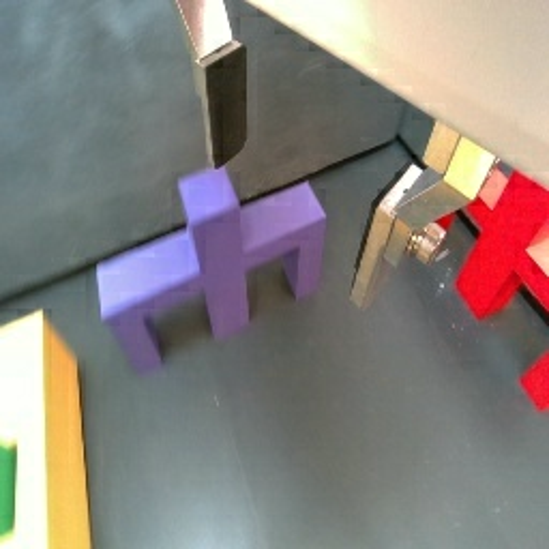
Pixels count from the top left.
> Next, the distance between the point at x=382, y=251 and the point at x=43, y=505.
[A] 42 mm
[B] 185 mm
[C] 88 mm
B
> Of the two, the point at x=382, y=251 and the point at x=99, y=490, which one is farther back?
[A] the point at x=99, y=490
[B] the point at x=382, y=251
A
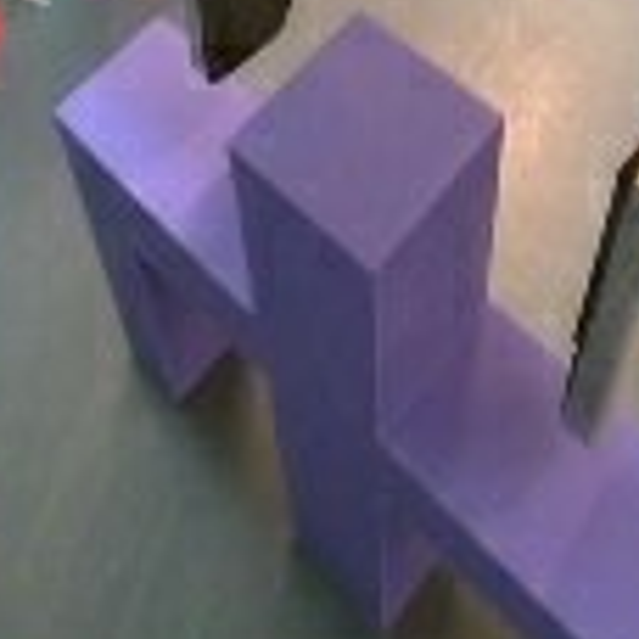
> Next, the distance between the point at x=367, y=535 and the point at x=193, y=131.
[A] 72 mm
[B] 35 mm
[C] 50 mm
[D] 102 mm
A
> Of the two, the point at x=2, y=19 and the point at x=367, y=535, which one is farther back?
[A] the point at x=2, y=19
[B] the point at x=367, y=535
A
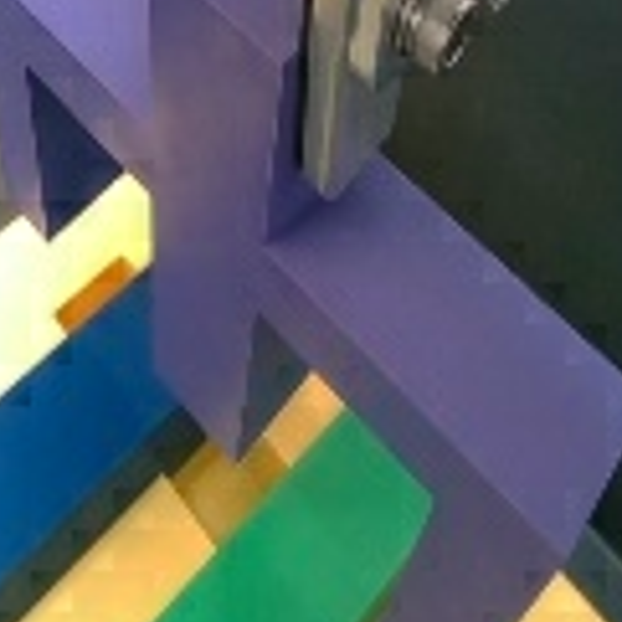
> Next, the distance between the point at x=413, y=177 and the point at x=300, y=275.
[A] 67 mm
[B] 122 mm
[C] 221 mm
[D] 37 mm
C
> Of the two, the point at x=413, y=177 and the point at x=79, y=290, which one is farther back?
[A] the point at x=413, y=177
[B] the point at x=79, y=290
A
